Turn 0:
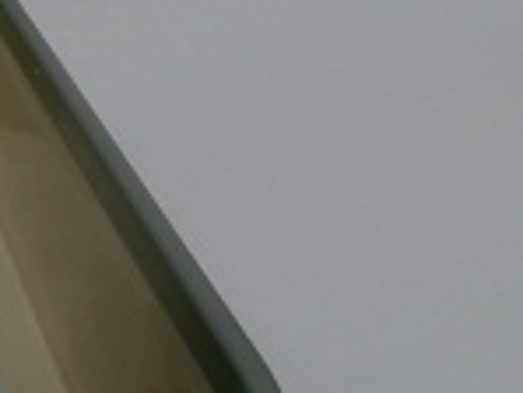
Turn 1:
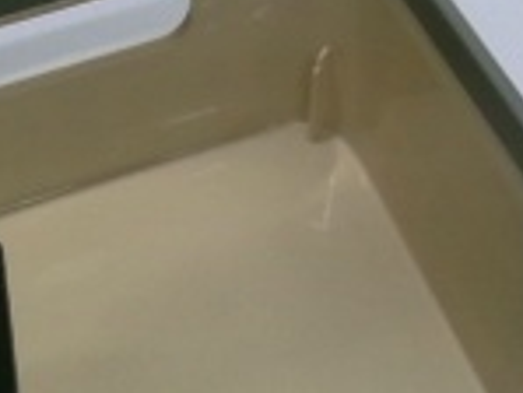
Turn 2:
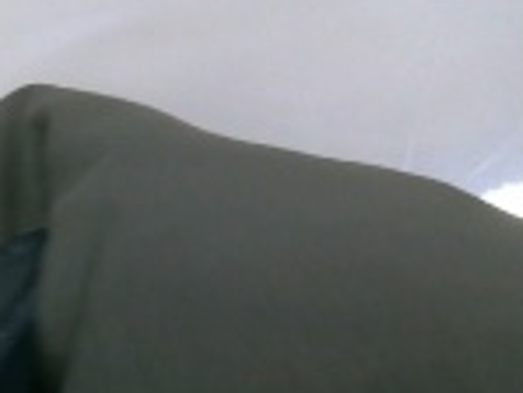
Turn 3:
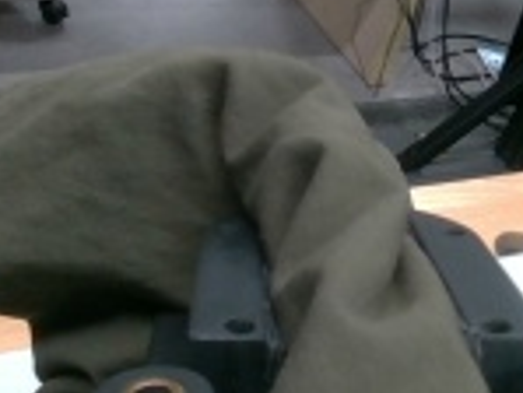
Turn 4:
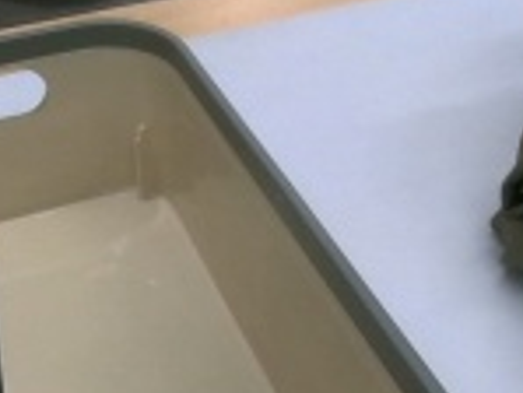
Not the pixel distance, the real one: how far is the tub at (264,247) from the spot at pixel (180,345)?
Roughly 6.6 centimetres.
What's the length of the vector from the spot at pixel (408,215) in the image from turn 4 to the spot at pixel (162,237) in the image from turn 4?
About 11.9 centimetres apart.
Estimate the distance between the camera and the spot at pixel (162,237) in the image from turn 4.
It's 34.9 centimetres away.
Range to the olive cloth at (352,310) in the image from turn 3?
7.8 centimetres or so.
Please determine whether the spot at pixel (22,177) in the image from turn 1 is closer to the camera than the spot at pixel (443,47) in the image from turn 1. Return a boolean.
false
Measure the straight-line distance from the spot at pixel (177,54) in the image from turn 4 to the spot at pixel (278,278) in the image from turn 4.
Around 10.7 centimetres, point to point.
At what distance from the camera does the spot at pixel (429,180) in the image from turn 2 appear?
It's about 13.3 centimetres away.
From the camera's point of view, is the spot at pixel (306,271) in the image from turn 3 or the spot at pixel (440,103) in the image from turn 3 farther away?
That's the spot at pixel (440,103) in the image from turn 3.
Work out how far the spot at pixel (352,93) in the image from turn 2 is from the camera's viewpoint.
Close to 14.9 centimetres.
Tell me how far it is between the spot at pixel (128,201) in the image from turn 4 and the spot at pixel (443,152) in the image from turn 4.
I get 16.8 centimetres.
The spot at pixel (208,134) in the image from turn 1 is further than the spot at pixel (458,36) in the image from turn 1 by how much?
It's 8.1 centimetres deeper.
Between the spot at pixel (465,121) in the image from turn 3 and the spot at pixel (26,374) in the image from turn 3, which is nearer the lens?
Closer: the spot at pixel (26,374) in the image from turn 3
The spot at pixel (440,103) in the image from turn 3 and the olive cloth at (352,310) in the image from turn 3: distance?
My estimate is 182.4 centimetres.
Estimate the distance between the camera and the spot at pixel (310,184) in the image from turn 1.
Its depth is about 26.5 centimetres.
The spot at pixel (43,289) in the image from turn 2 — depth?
Around 8.7 centimetres.
